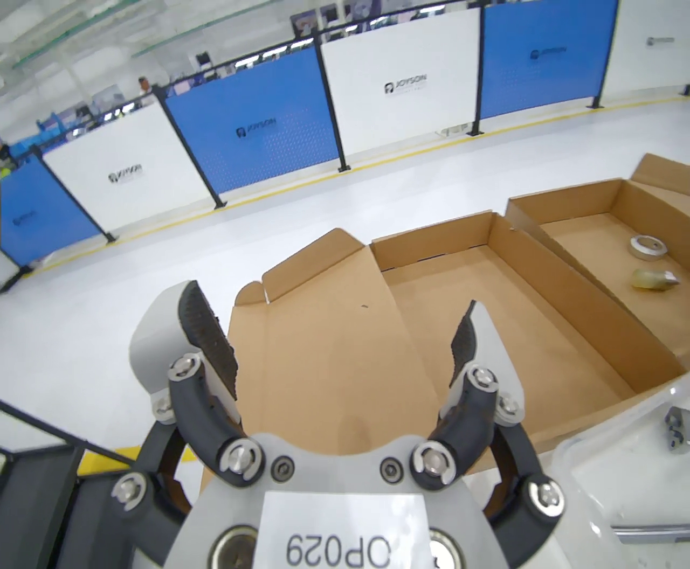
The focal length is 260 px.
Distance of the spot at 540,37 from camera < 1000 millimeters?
No.
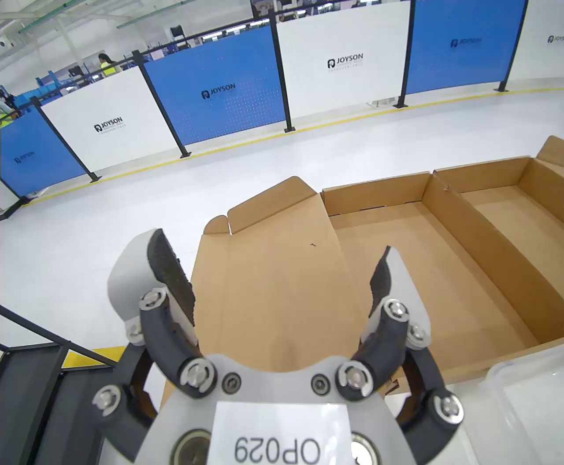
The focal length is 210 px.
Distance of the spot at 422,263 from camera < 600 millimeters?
Yes.
